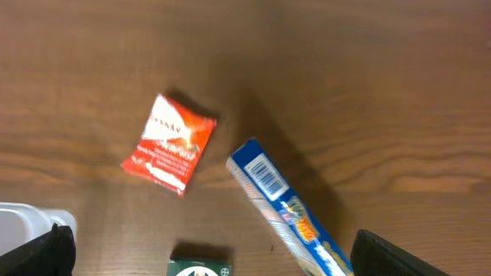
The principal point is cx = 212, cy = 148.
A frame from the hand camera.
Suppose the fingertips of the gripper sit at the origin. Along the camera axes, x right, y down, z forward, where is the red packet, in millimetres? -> [-48, -25, 186]
